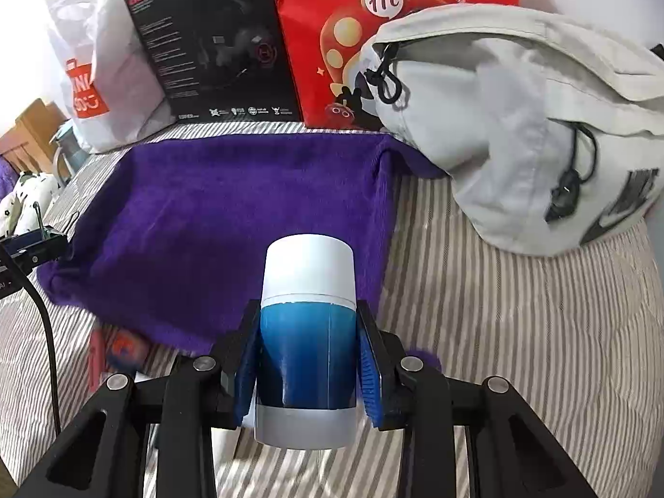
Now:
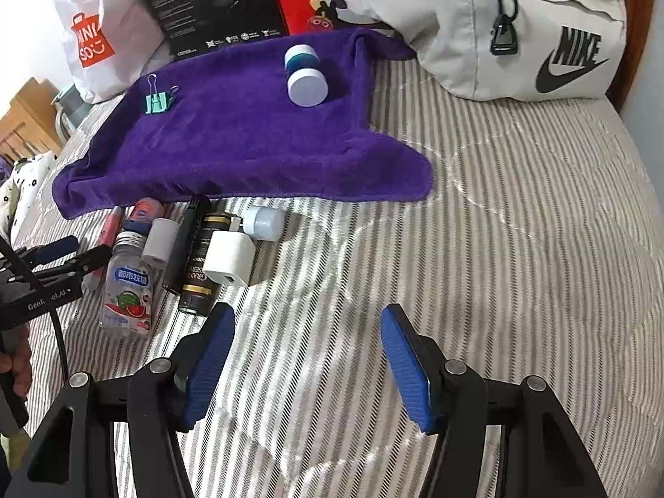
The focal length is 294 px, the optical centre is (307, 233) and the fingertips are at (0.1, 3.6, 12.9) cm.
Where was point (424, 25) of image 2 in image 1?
[470, 156]
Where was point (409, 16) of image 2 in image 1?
[454, 147]
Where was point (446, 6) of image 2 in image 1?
[506, 150]
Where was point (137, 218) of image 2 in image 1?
[120, 355]
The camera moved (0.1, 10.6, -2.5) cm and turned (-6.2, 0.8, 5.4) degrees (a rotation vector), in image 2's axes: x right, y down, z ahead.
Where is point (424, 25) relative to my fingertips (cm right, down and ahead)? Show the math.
Same point in image 1: (470, 156)
Lens distortion: too large to triangulate
Estimated depth ~ 20.2 cm
Right of the camera ~ 10.6 cm
Down from the camera ~ -18.9 cm
From the fingertips = (right, down, depth) - fingertips = (10.6, -18.9, 20.2) - (0.1, 3.6, 12.9) = (10.5, -22.5, 7.3) cm
If I closed now, would that point be between the fingertips? no
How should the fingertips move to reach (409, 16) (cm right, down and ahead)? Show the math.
Same point in image 1: (454, 147)
Lens distortion: too large to triangulate
Estimated depth ~ 19.7 cm
Right of the camera ~ 9.0 cm
Down from the camera ~ -19.2 cm
From the fingertips = (right, down, depth) - fingertips = (9.0, -19.2, 19.7) - (0.1, 3.6, 12.9) = (8.9, -22.8, 6.8) cm
If I closed now, would that point be between the fingertips? no
